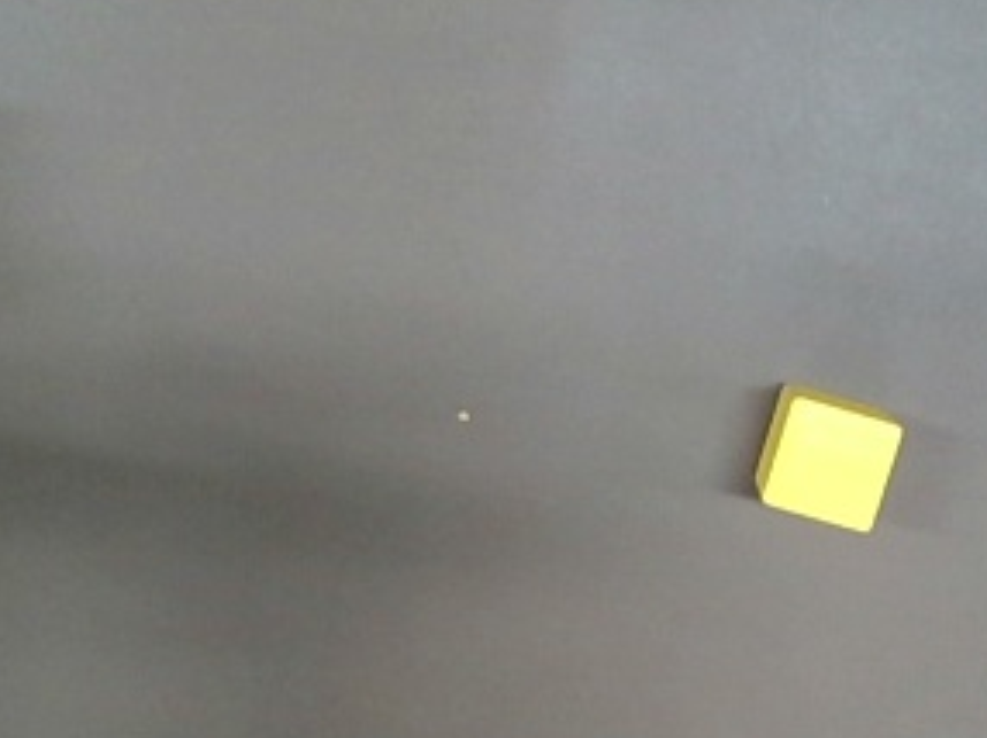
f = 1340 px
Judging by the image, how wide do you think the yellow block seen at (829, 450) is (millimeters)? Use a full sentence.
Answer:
The real width of the yellow block seen at (829, 450) is roughly 55 millimeters.
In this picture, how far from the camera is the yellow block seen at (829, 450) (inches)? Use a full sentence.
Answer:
The z-distance from the camera to the yellow block seen at (829, 450) is 22.6 inches.
